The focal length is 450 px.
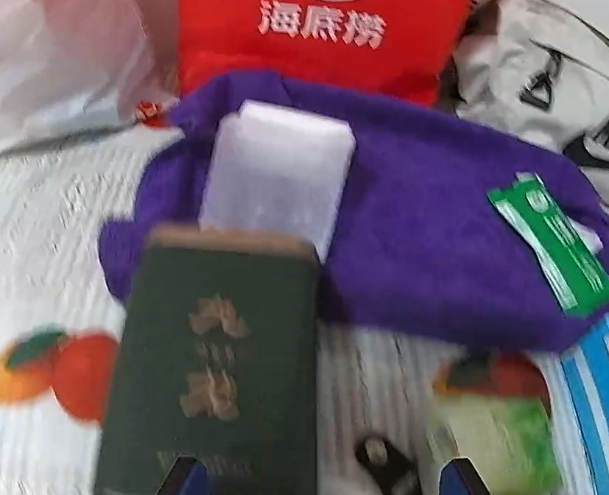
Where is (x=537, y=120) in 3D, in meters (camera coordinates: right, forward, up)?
(0.215, 0.379, 0.131)

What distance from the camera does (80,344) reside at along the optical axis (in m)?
0.22

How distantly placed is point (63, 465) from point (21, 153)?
0.861 ft

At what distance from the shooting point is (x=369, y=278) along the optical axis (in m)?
0.23

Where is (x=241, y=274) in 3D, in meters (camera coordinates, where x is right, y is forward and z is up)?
(-0.026, 0.186, -0.011)

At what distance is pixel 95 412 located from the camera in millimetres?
195

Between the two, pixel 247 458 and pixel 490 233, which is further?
pixel 490 233

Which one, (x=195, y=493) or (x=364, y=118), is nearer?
(x=195, y=493)

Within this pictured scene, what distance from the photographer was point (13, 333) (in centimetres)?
21.5

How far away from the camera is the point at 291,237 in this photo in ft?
0.68

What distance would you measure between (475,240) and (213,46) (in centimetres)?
26.1

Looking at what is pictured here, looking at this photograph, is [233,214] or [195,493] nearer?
[195,493]

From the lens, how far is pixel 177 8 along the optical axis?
1.138 feet

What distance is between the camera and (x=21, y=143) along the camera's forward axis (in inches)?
11.92

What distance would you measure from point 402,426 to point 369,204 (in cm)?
16.0

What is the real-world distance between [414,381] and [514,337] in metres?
0.07

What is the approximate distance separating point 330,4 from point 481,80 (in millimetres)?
175

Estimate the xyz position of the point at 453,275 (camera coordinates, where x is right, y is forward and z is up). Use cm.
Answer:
(9.8, 28.8, -1.6)

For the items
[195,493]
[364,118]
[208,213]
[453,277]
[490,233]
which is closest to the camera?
[195,493]

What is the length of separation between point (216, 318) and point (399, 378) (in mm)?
117

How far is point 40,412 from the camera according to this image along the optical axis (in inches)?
7.44

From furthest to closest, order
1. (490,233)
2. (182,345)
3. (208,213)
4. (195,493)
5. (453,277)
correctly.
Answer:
1. (490,233)
2. (453,277)
3. (208,213)
4. (182,345)
5. (195,493)

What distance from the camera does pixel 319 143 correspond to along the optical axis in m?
0.30
